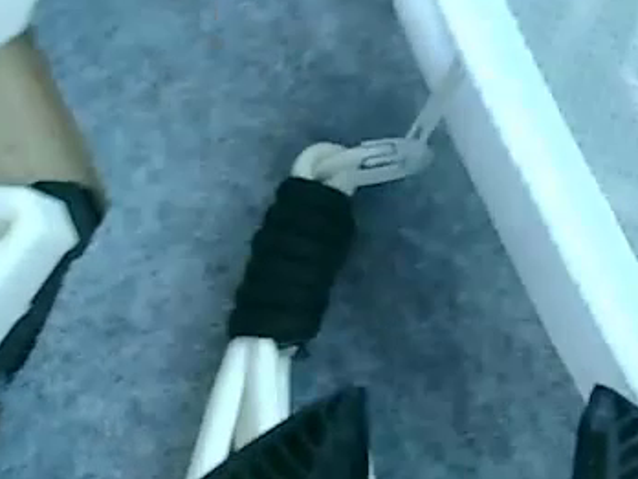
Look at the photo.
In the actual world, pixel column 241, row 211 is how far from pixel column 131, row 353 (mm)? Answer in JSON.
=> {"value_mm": 35}
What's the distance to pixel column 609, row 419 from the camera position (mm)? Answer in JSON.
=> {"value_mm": 111}
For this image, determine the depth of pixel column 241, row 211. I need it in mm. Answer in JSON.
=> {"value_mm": 170}
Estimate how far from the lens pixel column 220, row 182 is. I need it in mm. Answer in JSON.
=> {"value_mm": 171}
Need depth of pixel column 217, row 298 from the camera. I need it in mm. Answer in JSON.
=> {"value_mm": 168}
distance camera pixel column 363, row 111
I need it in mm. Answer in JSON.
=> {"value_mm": 169}
